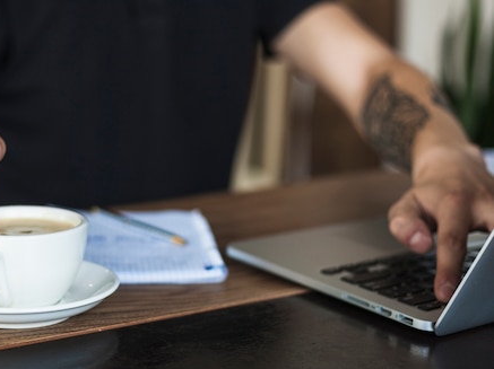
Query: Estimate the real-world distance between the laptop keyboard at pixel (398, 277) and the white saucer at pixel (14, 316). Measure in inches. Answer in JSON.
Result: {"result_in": 12.5}
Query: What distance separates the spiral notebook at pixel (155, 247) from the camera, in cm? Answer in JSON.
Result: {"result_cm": 117.5}
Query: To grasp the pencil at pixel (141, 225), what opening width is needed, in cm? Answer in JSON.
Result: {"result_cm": 0.7}
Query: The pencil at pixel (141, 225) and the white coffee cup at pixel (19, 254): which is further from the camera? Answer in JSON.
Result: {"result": "pencil"}
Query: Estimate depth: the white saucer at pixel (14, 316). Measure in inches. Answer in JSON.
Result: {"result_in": 37.0}
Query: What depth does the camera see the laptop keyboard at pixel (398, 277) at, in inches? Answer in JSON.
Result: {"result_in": 41.5}
